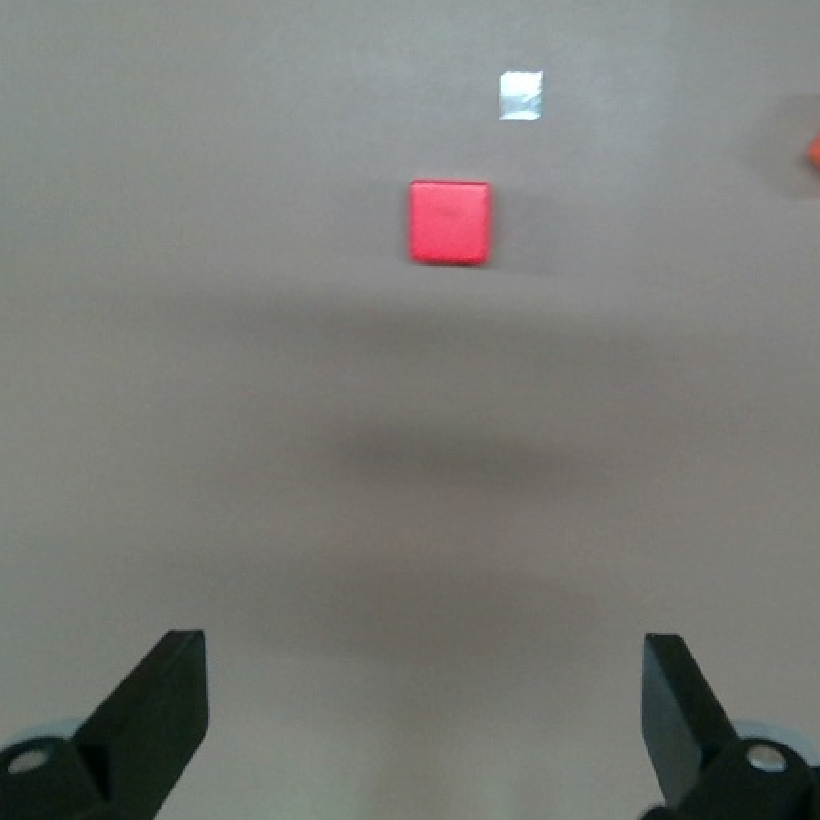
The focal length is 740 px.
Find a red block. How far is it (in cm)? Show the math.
Location: (450, 209)
Edge pixels: (410, 222), (490, 222)
Apparent span = 490 − 410 = 80 px
Actual span ≈ 5.0 cm
Depth = focal length × actual span / apparent span = 740 × 5.0 / 80 = 46.2 cm
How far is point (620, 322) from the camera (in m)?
0.525
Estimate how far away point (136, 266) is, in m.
0.517
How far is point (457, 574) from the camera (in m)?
0.577
